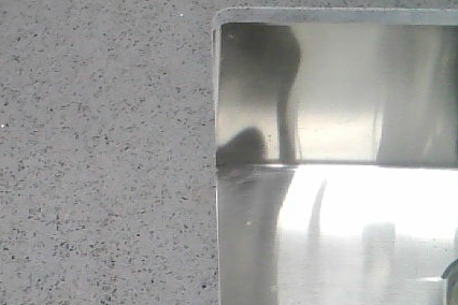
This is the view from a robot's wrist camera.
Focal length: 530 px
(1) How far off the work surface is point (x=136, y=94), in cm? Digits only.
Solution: 0.0
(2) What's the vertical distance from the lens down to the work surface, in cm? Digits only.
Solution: 27.7
